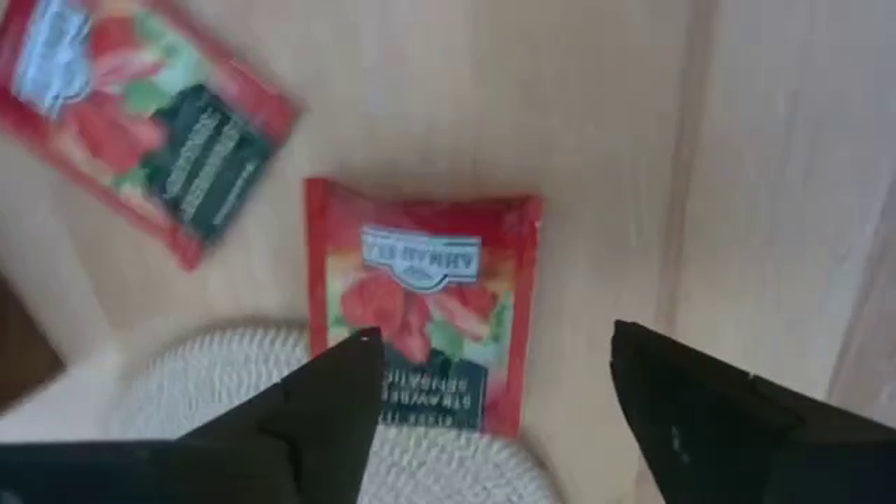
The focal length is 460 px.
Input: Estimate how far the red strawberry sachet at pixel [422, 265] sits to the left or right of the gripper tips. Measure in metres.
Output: left: 0.019 m
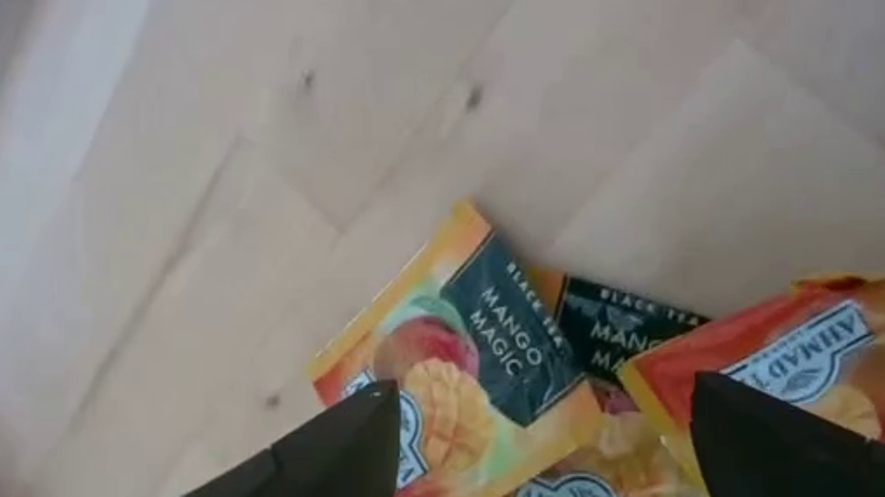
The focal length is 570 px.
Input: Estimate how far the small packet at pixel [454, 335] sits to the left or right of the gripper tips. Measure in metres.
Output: left: 0.019 m
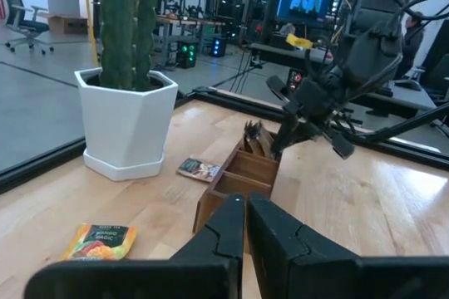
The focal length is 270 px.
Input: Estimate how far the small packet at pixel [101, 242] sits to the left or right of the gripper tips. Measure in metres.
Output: left: 0.136 m
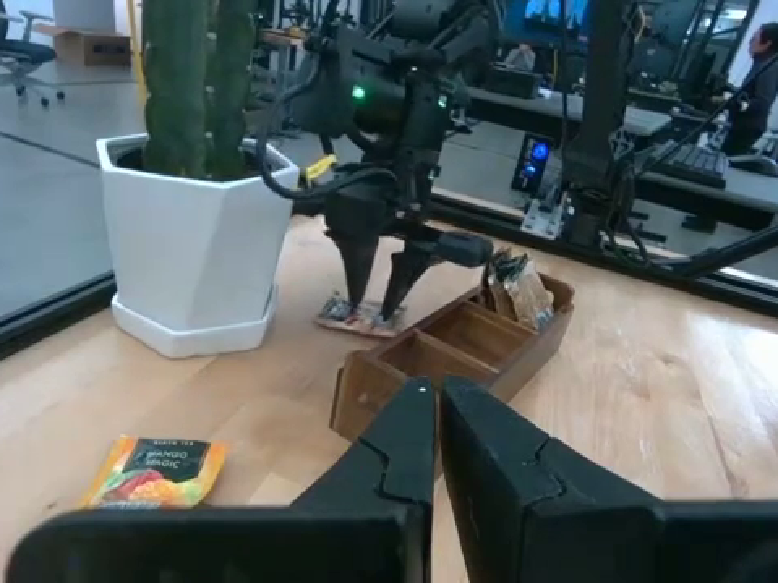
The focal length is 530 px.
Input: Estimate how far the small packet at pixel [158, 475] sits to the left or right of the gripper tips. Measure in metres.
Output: left: 0.135 m
